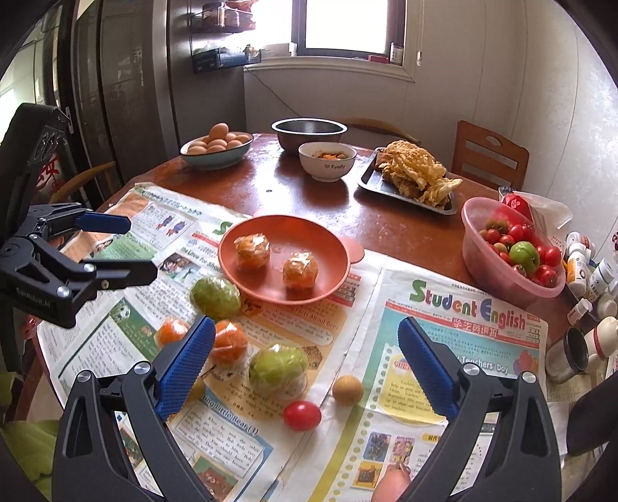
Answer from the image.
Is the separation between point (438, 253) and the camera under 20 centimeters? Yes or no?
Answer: No
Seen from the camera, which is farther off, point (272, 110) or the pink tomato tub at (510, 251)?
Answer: Point (272, 110)
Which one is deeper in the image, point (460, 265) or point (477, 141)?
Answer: Point (477, 141)
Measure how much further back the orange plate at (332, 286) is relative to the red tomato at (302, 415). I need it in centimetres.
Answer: Approximately 9.9 centimeters
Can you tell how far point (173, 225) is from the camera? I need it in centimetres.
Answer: Approximately 33.8 centimeters
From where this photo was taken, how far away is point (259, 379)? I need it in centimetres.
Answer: Approximately 15.7 centimeters
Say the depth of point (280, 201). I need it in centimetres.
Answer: Approximately 39.5 centimeters
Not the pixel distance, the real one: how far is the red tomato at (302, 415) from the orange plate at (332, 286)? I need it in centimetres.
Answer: Approximately 13.4 centimeters
